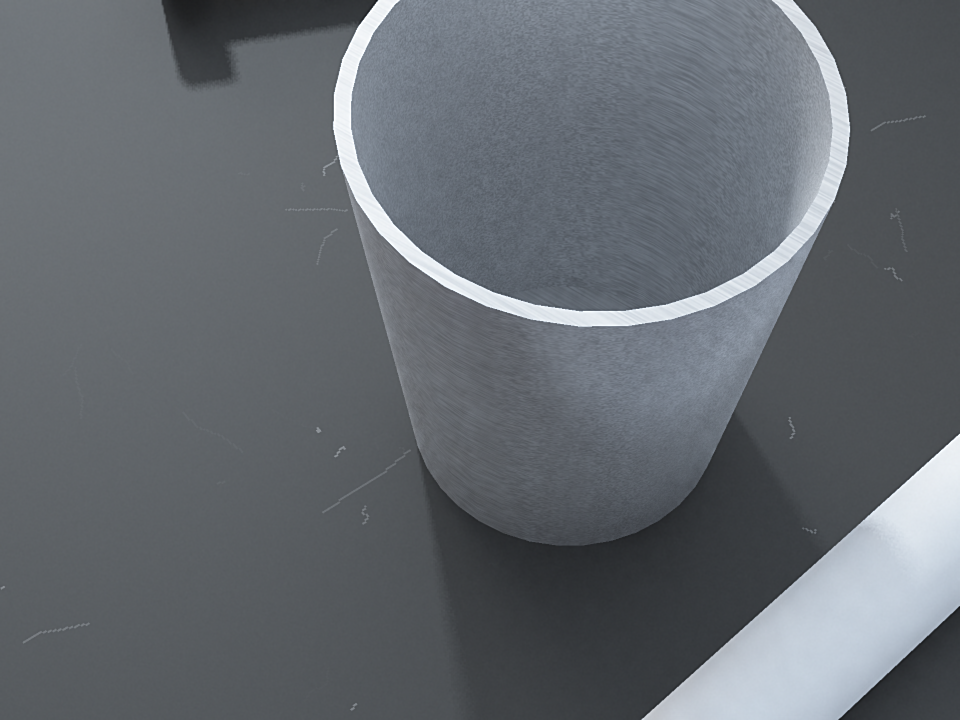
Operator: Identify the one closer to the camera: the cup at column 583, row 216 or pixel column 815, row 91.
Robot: pixel column 815, row 91
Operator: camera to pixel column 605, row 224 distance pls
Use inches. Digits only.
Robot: 21.2
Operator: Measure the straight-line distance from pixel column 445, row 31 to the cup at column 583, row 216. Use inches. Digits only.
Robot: 2.6
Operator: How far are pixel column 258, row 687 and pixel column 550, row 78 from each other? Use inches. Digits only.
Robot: 5.1
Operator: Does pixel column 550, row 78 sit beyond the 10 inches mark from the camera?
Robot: Yes.
